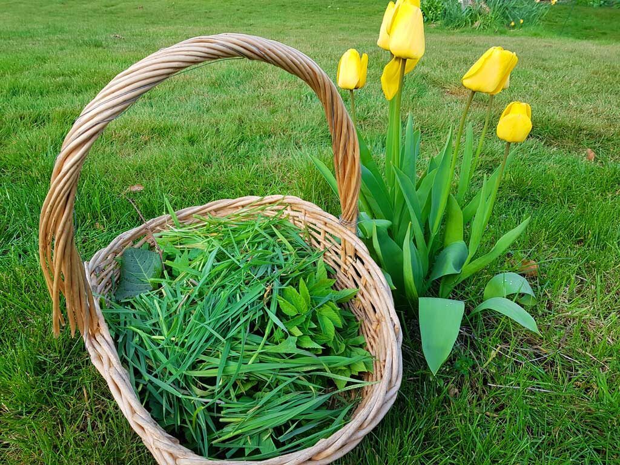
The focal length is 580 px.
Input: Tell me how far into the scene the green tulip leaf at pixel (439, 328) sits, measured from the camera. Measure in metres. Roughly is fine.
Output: 0.68
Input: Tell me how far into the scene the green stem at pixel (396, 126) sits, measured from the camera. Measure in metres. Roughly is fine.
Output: 0.77
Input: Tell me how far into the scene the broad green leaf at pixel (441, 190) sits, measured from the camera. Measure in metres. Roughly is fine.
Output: 0.79
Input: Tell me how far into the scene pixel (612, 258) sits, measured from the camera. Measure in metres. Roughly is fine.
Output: 0.91
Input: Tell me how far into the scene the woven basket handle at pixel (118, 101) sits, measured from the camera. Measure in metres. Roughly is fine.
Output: 0.56
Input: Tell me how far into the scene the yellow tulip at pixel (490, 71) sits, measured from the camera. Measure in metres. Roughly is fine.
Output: 0.64
